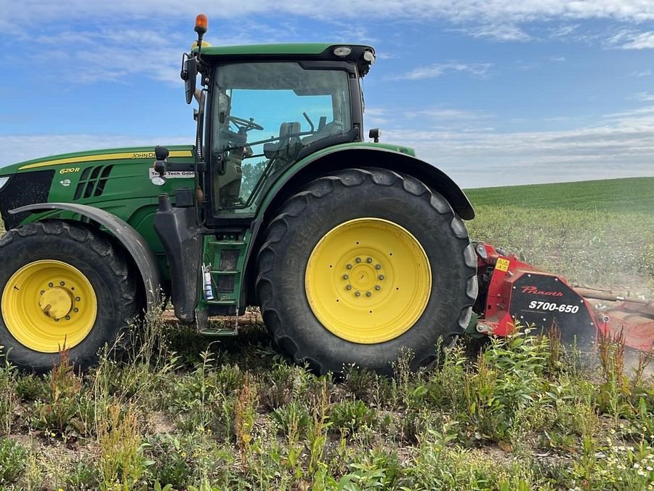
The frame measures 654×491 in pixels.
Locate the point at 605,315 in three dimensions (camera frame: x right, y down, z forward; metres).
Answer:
(2.34, 0.59, 4.78)

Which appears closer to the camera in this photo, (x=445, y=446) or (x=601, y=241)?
(x=445, y=446)

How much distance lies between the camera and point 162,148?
177 inches

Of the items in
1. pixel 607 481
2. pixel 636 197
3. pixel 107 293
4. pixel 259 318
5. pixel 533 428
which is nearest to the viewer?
pixel 607 481

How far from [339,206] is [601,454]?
7.53 ft

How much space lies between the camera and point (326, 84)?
4.63 metres

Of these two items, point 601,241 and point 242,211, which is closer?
point 242,211

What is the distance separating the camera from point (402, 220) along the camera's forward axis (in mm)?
4203

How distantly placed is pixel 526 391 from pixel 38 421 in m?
3.09

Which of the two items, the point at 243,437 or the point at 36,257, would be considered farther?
the point at 36,257

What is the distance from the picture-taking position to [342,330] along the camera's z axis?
4265 millimetres

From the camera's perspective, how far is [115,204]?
4924 mm

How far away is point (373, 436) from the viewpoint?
11.0ft

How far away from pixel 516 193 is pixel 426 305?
47.1 metres

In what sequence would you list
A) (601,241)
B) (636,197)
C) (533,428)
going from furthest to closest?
(636,197) → (601,241) → (533,428)

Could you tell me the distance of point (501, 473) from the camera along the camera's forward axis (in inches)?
109

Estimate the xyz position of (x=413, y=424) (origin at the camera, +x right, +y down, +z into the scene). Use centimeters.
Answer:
(53, 110, 346)

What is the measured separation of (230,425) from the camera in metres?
3.33

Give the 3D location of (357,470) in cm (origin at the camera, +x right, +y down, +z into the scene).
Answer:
(15, 116, 288)

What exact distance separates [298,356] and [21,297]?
7.36 ft

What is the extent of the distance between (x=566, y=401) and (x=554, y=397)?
207 mm

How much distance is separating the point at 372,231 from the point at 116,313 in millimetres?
2055

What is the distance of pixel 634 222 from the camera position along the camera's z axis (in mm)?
19083
